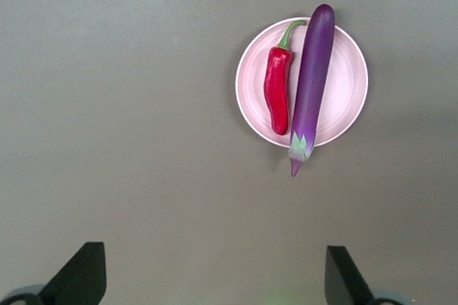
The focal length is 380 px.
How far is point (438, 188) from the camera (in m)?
0.619
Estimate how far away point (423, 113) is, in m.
0.588
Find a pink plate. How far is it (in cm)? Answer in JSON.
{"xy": [347, 76], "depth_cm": 57.1}
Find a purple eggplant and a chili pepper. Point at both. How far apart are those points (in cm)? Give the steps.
Purple eggplant: pixel (321, 28), depth ~ 50.8 cm
Chili pepper: pixel (280, 55), depth ~ 53.9 cm
Offset across the image ~ 6.0 cm
Depth offset = 53.9 - 50.8 = 3.1 cm
Distance = sqrt(offset across the image**2 + depth offset**2) = sqrt(6.0**2 + 3.1**2) = 6.8 cm
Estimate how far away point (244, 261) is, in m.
0.674
